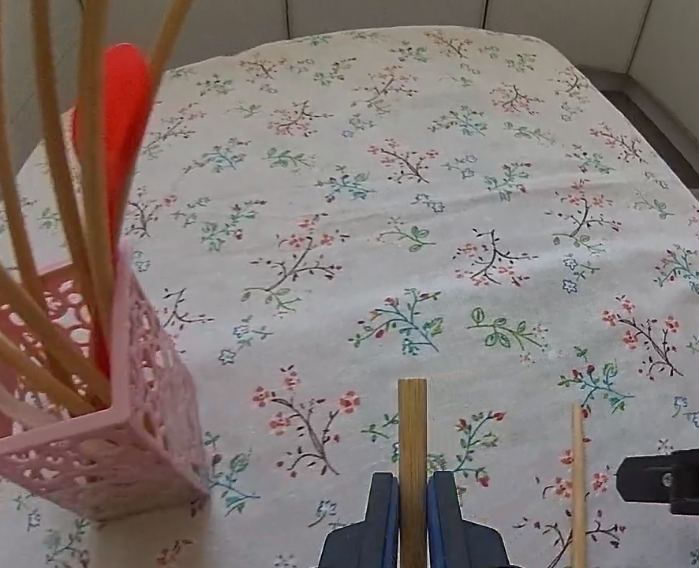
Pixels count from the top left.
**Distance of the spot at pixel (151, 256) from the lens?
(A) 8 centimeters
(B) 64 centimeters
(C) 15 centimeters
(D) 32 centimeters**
D

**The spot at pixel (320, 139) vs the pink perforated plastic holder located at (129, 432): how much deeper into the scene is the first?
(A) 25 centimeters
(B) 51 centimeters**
A

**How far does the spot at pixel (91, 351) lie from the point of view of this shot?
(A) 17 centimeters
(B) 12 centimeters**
A

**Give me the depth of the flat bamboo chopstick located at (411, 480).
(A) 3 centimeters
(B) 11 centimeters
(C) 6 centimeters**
B

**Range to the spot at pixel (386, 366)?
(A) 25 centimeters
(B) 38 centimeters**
A

